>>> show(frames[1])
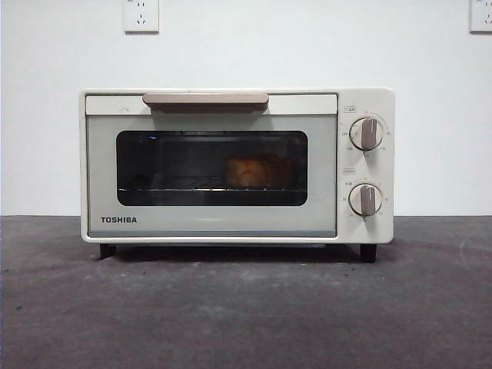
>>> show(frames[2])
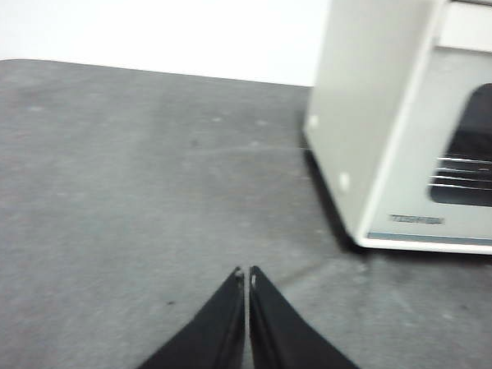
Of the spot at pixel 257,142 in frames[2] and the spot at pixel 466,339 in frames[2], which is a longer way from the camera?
spot at pixel 257,142 in frames[2]
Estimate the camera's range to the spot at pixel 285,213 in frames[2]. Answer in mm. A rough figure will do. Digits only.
355
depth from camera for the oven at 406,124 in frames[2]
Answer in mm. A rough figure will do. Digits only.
233
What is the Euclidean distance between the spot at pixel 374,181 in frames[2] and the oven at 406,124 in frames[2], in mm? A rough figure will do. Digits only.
45
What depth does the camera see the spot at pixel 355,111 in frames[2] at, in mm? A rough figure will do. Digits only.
295
